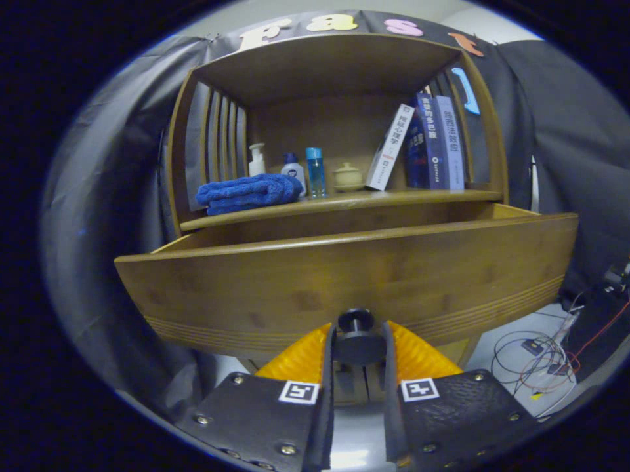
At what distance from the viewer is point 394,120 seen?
408mm

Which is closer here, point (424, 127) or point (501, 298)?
point (501, 298)

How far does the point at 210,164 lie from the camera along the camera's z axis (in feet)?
1.320

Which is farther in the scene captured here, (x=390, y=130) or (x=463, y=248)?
(x=390, y=130)

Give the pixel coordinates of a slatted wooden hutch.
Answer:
(329, 65)

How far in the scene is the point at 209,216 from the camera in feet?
1.200

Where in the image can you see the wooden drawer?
(355, 275)

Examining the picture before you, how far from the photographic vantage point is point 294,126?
22.68 inches

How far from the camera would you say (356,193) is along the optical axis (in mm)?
429

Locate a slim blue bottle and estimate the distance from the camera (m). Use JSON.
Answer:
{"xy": [315, 172], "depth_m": 0.524}

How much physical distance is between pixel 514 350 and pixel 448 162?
3.232 feet

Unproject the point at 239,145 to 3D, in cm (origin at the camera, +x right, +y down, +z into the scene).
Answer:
(-23.3, -29.7, 54.7)

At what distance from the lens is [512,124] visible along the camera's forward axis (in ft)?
1.632

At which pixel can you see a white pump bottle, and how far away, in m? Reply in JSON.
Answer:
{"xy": [256, 160], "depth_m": 0.538}

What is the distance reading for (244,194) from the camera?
0.338 metres

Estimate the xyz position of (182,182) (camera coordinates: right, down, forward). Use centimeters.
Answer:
(-23.9, -10.6, 31.3)

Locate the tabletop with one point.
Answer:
(394, 195)

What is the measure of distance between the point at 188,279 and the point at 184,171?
263 mm

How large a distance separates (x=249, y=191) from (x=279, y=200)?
54 millimetres

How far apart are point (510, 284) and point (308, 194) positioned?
0.526 meters

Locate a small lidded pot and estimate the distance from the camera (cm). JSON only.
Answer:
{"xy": [348, 176], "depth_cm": 49.6}

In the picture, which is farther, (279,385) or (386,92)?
(386,92)

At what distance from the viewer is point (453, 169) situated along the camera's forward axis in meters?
0.347
